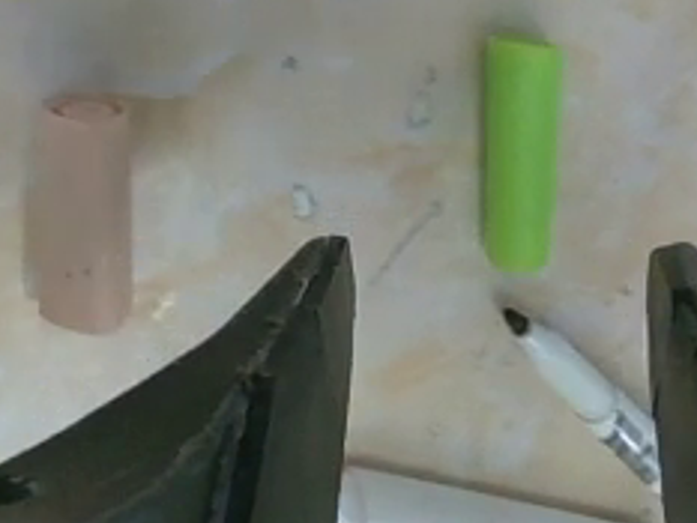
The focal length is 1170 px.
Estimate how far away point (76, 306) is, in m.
0.156
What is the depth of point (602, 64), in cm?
21.1
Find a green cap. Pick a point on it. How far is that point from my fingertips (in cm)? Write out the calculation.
Where the fingertips would meet: at (507, 275), depth ≈ 14.9 cm
Green cap: at (522, 64), depth ≈ 18.8 cm
Forward = object depth − fingertip depth = 18.8 − 14.9 = 3.9 cm
Right of the fingertips ≈ 0.3 cm
Down from the fingertips ≈ -2.9 cm
Distance = √(forward² + right² + down²) = √(3.9² + 0.3² + (-2.9)²) = 4.9 cm
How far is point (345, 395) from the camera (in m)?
0.147
